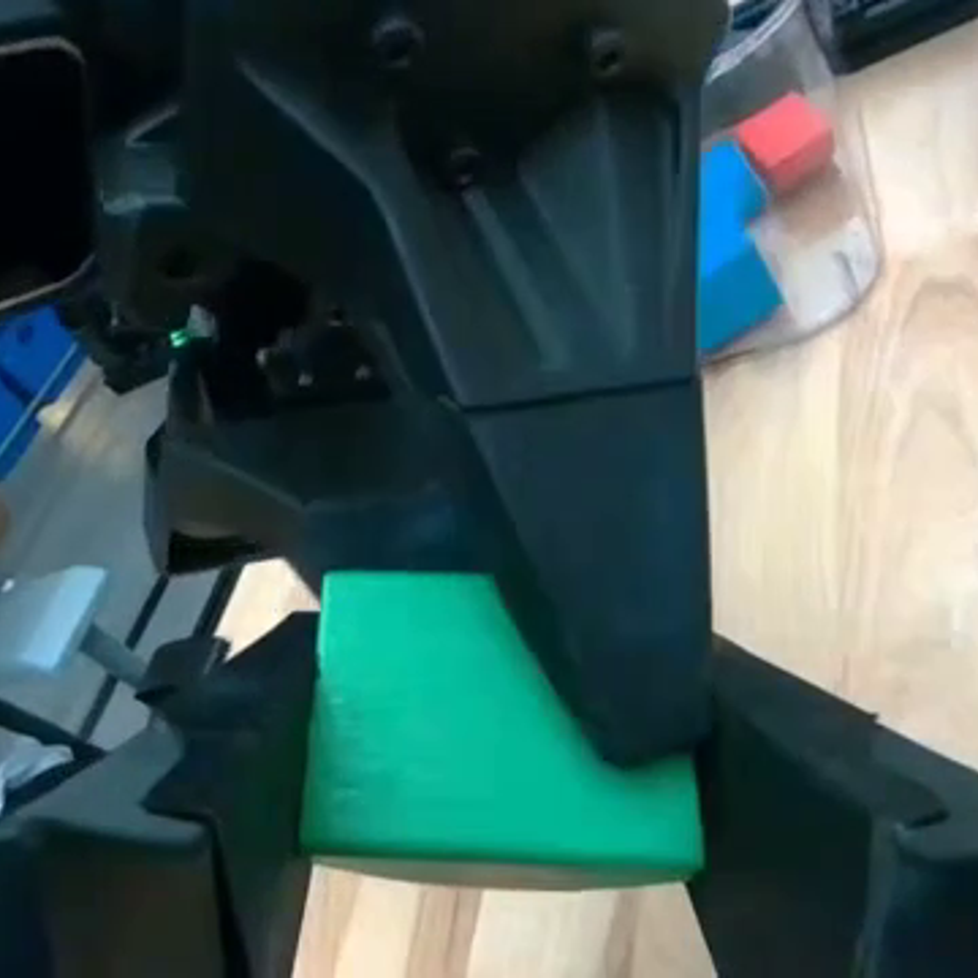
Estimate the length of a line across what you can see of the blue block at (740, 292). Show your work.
Real size ≈ 3.6 cm
Edge pixels: (740, 226), (740, 332)
Apparent size = 332 - 226 = 106 px
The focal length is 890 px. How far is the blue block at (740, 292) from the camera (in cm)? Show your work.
Distance = focal length * real size / apparent size = 890 * 3.6 / 106 = 30.2 cm
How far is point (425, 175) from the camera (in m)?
0.09
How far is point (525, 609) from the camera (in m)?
0.09
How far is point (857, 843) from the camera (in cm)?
6.3
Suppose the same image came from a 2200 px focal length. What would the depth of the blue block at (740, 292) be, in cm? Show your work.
Distance = focal length * real size / apparent size = 2200 * 3.6 / 106 = 74.7 cm
